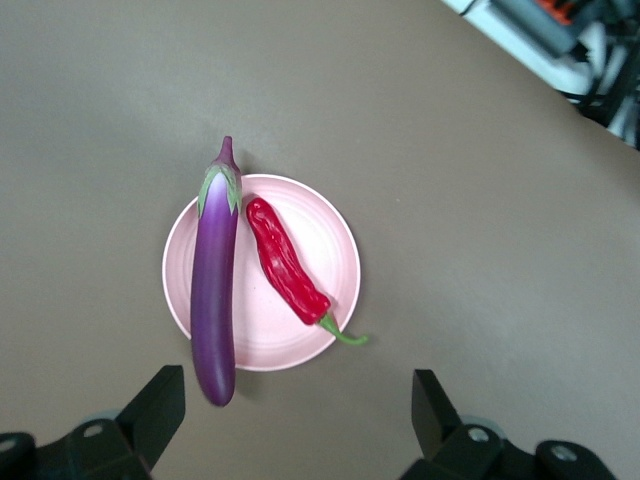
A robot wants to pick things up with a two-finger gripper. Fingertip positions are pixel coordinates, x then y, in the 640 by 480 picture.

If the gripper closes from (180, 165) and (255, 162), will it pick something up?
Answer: No

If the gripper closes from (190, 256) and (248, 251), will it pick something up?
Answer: Yes

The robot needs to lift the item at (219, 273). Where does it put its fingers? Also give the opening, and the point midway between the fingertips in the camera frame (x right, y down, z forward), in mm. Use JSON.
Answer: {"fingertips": [[188, 268], [247, 271]], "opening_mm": 58, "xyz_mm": [-103, 25, 379]}

